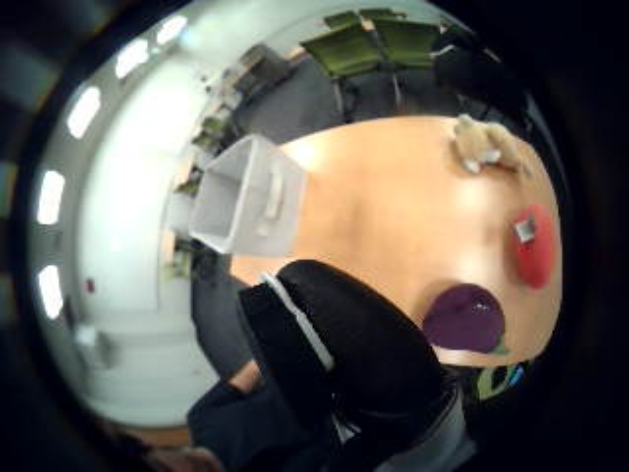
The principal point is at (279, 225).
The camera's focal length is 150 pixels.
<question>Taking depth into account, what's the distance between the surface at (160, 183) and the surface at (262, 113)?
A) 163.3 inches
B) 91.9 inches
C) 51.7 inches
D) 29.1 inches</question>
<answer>B)</answer>
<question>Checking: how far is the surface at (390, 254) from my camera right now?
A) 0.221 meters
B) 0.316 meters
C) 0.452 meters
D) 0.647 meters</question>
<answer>A)</answer>
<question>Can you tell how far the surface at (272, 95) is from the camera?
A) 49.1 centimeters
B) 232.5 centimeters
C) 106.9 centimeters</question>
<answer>B)</answer>
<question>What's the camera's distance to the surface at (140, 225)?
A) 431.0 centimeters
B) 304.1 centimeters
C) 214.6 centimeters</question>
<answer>C)</answer>
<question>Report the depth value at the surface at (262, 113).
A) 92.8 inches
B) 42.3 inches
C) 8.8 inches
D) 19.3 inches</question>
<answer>A)</answer>
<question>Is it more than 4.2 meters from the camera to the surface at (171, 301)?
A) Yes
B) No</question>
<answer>B)</answer>
